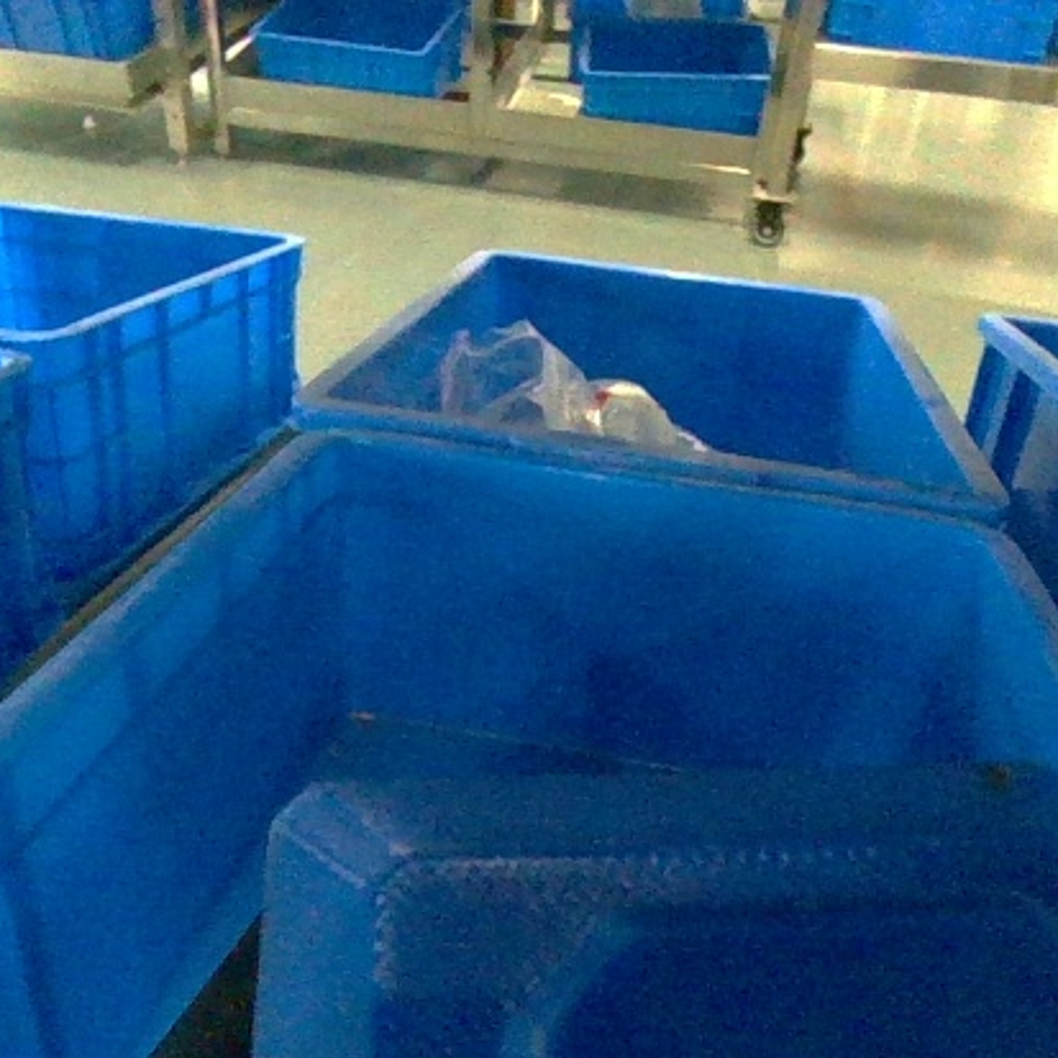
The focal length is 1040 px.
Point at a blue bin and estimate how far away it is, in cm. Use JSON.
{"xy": [844, 403], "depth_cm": 84.6}
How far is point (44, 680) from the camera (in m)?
0.29
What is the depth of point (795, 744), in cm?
51.6
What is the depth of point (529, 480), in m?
0.48
